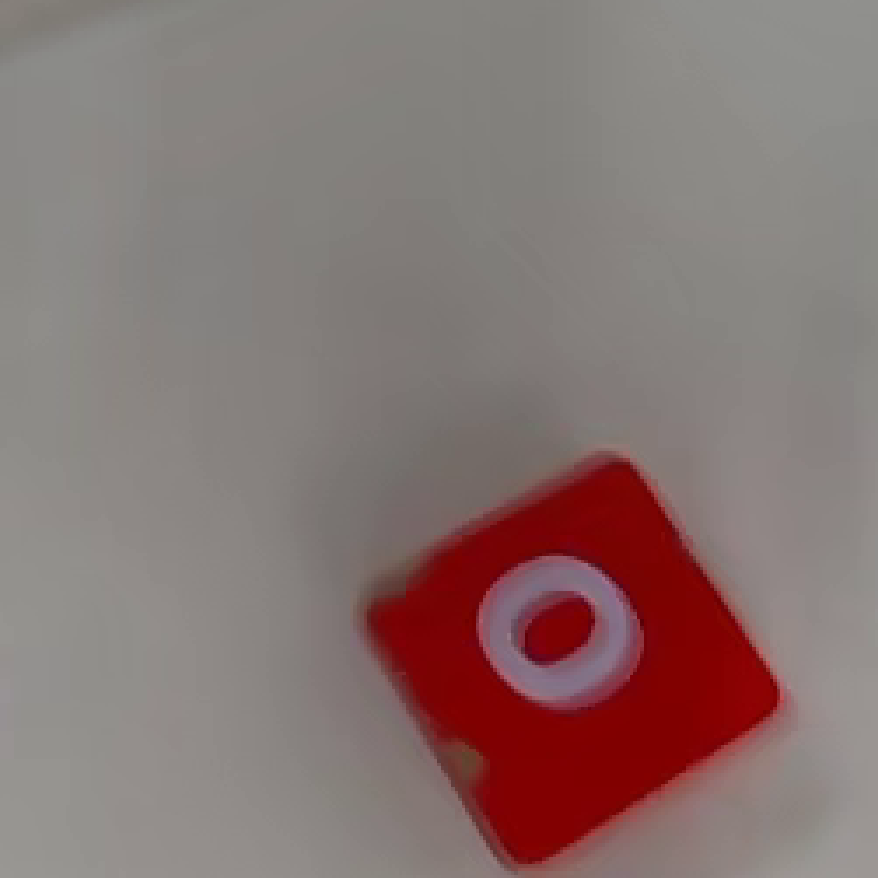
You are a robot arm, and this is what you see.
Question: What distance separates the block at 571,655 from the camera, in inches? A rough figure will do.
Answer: 5

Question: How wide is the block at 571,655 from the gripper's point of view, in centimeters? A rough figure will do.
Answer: 3

